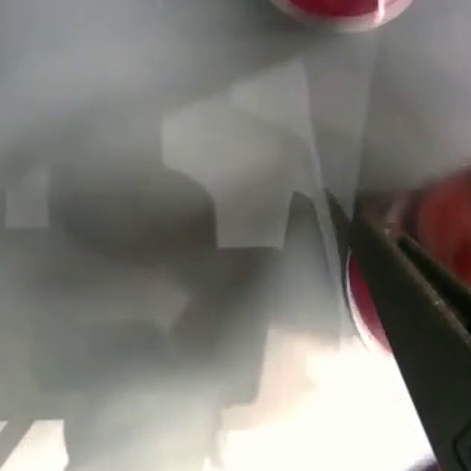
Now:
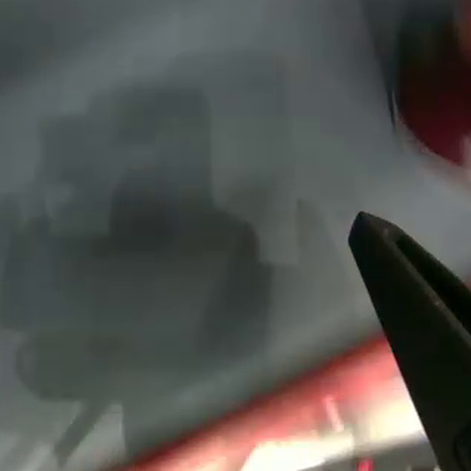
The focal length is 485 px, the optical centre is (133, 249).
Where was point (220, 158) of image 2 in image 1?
[167, 341]
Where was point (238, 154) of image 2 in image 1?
[188, 336]
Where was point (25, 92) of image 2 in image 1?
out of view
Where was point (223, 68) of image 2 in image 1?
[173, 225]
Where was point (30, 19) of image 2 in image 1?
out of view
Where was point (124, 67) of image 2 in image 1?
[53, 216]
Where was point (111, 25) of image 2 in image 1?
[38, 160]
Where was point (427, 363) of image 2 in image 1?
on the gripper
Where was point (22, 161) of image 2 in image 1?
out of view
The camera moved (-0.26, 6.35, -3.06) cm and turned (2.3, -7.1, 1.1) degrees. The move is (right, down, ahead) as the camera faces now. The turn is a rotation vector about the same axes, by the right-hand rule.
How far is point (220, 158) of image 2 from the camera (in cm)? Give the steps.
In image 1: (167, 341)
Lens distortion: small
Without the rotation = (167, 341) rotated by (-2.3, 7.1, -1.1) degrees = (231, 362)
Disparity in y = 362 − 158 = 204 px
Pixels from centre = 362 − 249 = 113 px
Depth = (focal length × move down − pixels from centre × move ahead) ÷ disparity = (485 × 6.35 − 113 × (-3.06)) ÷ 204 = (3079.75 − (-345.78)) ÷ 204 = 3425.53 ÷ 204 = 16.8 cm
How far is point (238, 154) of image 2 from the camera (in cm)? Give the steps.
In image 1: (188, 336)
Lens distortion: small
Without the rotation = (188, 336) rotated by (-2.3, 7.1, -1.1) degrees = (253, 357)
Disparity in y = 357 − 154 = 203 px
Pixels from centre = 357 − 249 = 108 px
Depth = (focal length × move down − pixels from centre × move ahead) ÷ disparity = (485 × 6.35 − 108 × (-3.06)) ÷ 203 = (3079.75 − (-330.48)) ÷ 203 = 3410.23 ÷ 203 = 16.8 cm
